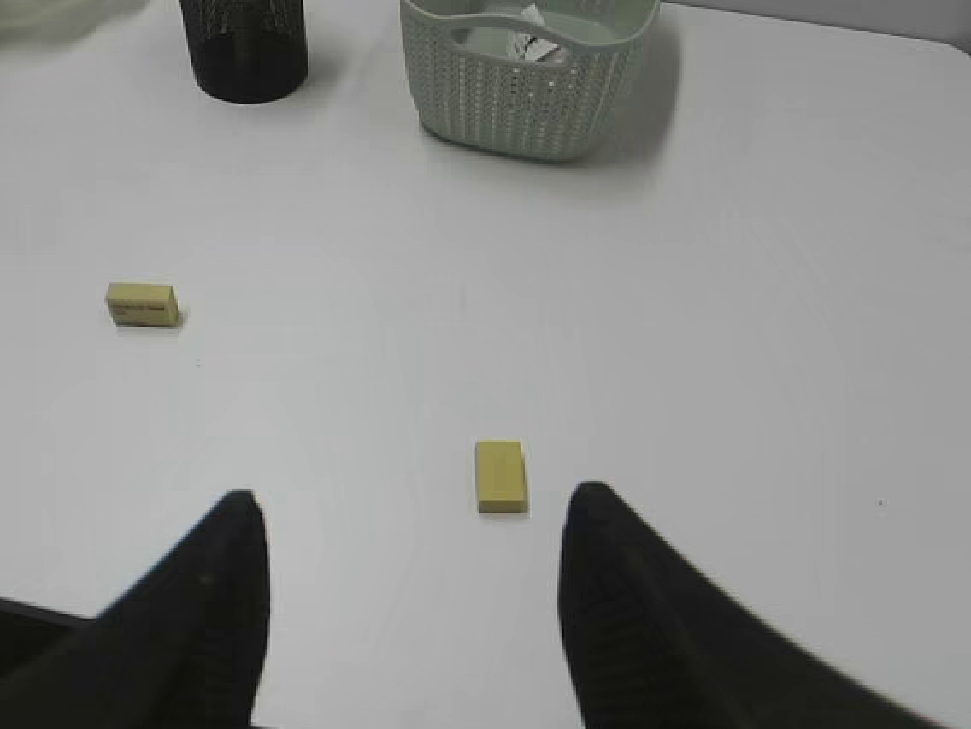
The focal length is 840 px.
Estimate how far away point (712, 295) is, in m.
0.459
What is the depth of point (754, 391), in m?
0.419
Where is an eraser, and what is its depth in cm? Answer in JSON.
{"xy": [501, 469], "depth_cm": 37.5}
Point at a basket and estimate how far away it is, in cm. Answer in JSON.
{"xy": [547, 110], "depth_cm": 48.9}
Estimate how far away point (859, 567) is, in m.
0.362
